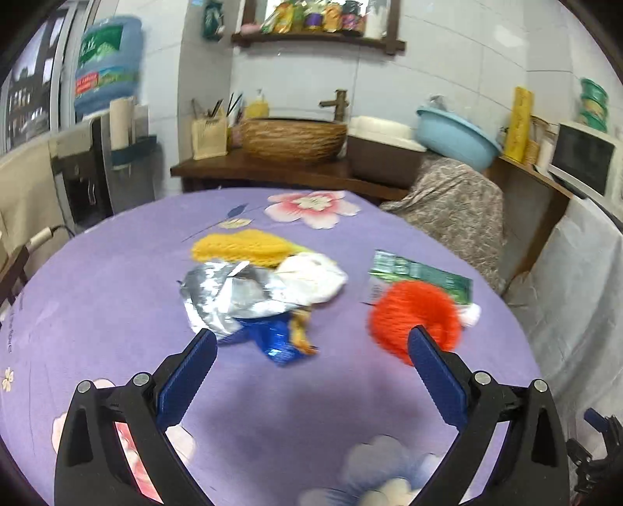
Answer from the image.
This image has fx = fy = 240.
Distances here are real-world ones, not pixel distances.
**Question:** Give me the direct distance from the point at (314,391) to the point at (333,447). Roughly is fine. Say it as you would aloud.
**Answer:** five centimetres

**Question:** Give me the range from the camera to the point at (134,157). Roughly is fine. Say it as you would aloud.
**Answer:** fifty-eight centimetres

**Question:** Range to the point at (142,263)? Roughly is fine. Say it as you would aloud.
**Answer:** twenty-five centimetres

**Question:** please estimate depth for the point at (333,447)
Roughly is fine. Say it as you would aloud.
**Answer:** fourteen centimetres

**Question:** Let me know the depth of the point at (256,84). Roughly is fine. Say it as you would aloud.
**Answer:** eighty-eight centimetres

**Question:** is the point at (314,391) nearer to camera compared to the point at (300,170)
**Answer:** yes

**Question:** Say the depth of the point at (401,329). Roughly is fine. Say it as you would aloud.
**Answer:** nineteen centimetres

